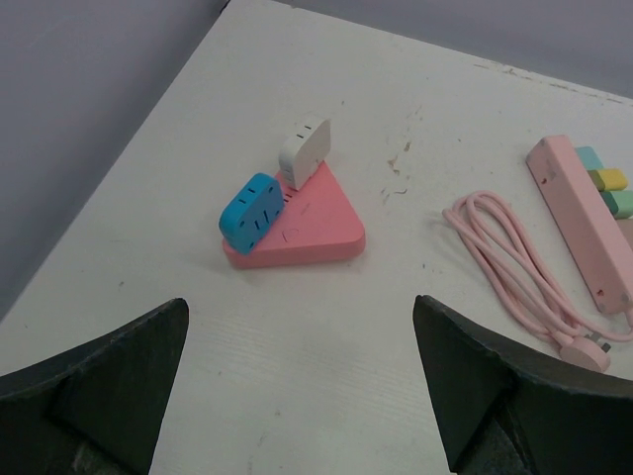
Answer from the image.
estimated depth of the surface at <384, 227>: 0.414 metres
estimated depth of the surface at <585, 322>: 0.359 metres
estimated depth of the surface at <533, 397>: 0.071 metres
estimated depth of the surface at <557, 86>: 0.530 metres
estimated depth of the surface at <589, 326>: 0.358 metres
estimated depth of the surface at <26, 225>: 0.386 metres
